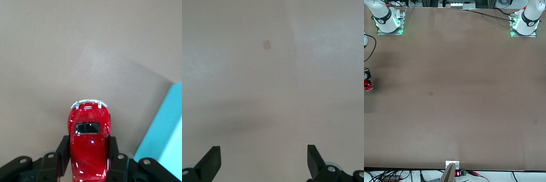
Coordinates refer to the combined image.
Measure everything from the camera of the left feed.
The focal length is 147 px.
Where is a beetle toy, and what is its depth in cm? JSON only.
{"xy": [89, 142], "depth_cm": 13.3}
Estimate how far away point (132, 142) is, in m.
0.308
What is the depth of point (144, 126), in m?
0.308
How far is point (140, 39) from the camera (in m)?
0.303
